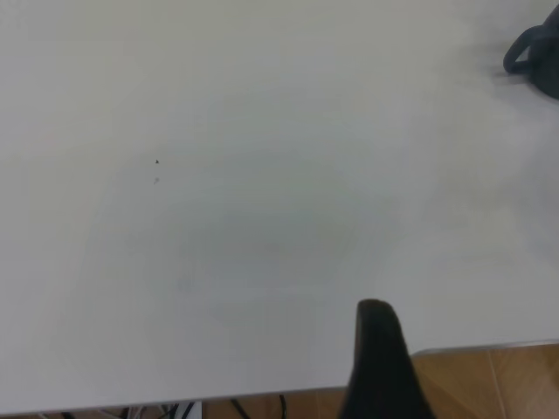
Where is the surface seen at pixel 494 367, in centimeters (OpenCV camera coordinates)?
(54.5, 39.7, 140.7)

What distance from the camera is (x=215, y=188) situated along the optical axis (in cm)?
53.4

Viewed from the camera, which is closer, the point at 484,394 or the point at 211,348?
the point at 211,348

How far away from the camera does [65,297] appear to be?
1.600 feet

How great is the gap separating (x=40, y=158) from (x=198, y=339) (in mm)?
254

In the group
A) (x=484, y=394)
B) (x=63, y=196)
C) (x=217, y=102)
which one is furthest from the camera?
(x=484, y=394)

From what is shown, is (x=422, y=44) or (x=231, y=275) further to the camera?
(x=422, y=44)

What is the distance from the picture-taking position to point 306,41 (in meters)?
0.616

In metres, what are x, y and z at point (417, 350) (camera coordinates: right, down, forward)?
(0.114, 0.117, 0.464)

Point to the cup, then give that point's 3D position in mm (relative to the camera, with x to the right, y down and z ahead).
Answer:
[534, 57], at (257, -164, 558)

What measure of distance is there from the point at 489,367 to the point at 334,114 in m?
1.086

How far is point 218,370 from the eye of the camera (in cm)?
45.9

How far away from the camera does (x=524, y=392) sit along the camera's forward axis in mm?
1379

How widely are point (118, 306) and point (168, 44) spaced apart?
12.16 inches

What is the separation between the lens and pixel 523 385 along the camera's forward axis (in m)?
1.386

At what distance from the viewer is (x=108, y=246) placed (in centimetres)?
50.8

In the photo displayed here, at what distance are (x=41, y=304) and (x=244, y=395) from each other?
20.1 centimetres

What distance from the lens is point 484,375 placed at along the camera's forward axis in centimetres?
139.9
